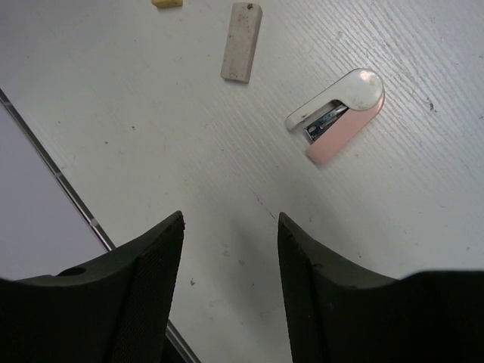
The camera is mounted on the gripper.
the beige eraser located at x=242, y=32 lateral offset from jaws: 5 mm right
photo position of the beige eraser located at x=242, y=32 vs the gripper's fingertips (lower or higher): higher
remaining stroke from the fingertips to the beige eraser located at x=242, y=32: 145 mm
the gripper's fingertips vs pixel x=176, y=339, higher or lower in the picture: higher
